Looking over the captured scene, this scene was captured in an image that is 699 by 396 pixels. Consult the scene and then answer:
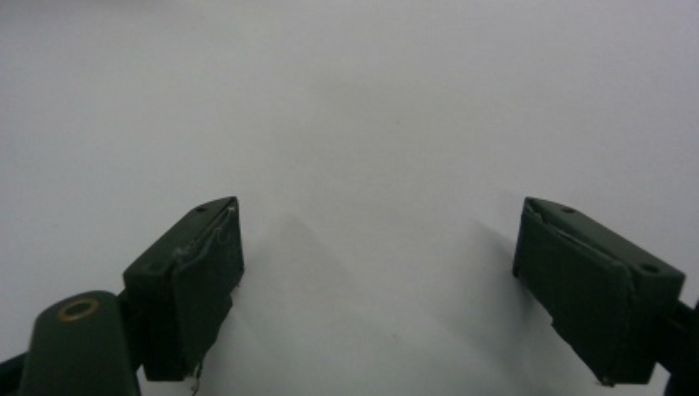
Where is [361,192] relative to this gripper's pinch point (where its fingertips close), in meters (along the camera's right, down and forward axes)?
(-0.005, -0.008, 0.003)

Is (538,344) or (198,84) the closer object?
(538,344)

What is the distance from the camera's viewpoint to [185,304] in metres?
0.06

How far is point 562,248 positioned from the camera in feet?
0.24

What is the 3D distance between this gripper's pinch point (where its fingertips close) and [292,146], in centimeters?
3.9

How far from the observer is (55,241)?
10.7cm

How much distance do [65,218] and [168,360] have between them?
3.12 inches

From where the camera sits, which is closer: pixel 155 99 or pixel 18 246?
pixel 18 246

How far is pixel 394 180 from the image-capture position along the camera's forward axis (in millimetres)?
118

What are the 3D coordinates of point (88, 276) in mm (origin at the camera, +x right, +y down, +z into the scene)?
(-75, 23, 102)

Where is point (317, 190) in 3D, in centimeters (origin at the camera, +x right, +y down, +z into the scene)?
(-1.0, -0.2, 11.6)

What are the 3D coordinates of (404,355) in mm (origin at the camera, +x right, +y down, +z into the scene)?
(15, 41, 93)

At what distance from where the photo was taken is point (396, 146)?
125 millimetres

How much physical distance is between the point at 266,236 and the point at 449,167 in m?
0.06

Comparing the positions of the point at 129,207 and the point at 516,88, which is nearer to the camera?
the point at 129,207

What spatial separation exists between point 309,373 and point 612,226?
0.334 ft

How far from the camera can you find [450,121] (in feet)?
0.43

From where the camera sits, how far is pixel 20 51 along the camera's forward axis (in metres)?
0.15

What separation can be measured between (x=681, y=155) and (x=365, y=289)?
123 millimetres

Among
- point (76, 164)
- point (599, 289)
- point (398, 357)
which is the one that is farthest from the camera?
point (76, 164)

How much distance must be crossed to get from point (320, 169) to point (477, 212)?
0.05m

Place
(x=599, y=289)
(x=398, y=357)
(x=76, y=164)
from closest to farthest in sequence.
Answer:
1. (x=599, y=289)
2. (x=398, y=357)
3. (x=76, y=164)

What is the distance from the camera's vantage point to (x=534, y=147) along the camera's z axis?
125 mm

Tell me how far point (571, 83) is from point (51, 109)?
19.9 centimetres

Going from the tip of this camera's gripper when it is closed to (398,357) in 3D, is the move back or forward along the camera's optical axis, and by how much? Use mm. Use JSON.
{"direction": "back", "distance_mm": 19}

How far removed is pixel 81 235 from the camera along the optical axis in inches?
4.25

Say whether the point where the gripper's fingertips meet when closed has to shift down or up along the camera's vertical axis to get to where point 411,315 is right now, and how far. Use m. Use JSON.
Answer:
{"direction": "down", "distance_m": 0.026}
